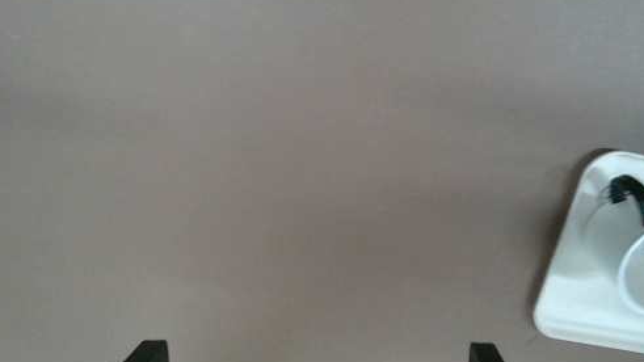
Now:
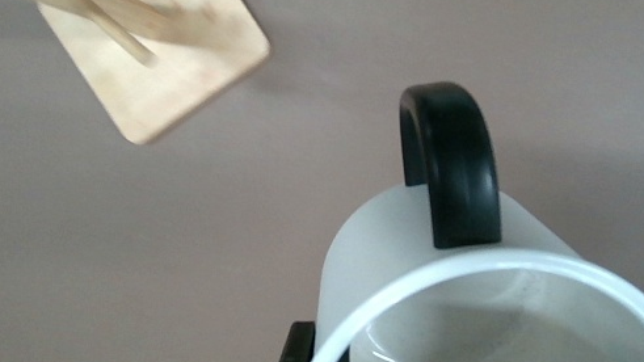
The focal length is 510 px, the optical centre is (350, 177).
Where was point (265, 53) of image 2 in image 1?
out of view
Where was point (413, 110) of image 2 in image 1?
moved
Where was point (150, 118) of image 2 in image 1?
out of view
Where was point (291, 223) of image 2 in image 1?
[167, 35]
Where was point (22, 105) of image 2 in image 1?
out of view
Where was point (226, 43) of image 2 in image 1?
out of view
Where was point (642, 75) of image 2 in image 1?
out of view
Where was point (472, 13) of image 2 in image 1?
out of view
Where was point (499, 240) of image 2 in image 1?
on the gripper
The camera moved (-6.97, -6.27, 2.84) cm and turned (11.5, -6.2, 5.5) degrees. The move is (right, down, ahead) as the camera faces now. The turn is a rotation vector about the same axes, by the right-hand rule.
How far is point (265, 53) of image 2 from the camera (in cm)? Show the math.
In image 1: out of view, so can't triangulate
Estimated depth ≈ 45.0 cm
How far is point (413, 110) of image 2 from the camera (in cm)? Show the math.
In image 1: it moved, so can't triangulate
Estimated depth ≈ 12.1 cm
